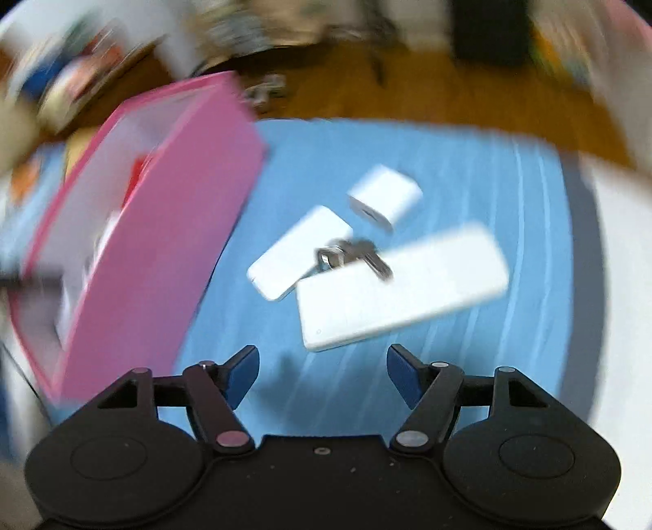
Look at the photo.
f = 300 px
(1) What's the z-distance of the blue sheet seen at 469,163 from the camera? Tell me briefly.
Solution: 9.0 inches.
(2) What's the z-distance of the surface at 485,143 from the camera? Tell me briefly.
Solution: 9.2 inches.
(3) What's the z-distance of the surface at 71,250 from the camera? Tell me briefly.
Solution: 11.1 inches.
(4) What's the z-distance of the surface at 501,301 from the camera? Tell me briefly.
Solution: 6.7 inches.
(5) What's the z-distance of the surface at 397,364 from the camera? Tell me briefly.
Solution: 4.6 inches.
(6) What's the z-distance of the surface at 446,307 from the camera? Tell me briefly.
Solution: 6.7 inches.
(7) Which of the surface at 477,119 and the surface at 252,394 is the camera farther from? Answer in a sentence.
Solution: The surface at 477,119, it's more distant.
